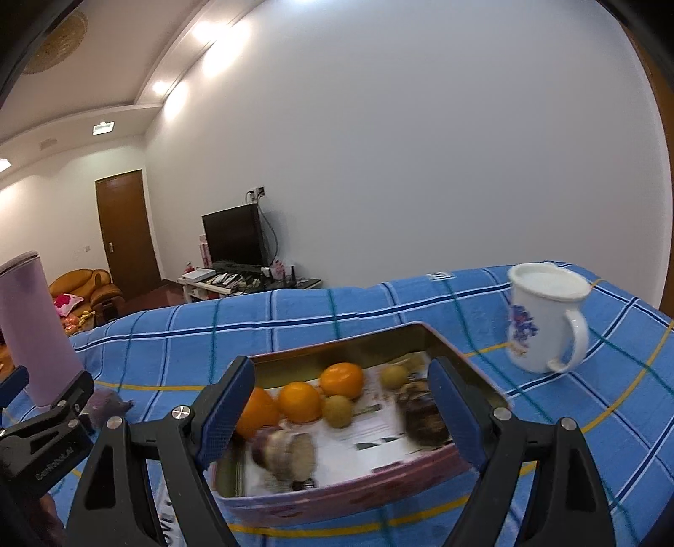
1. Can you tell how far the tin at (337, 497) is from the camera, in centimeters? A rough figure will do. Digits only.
11
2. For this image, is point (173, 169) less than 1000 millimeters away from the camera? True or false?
False
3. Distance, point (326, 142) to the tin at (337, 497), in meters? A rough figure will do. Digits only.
1.51
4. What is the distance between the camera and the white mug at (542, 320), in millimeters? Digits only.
187
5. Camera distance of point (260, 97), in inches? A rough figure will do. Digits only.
55
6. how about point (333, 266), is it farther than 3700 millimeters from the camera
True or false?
False
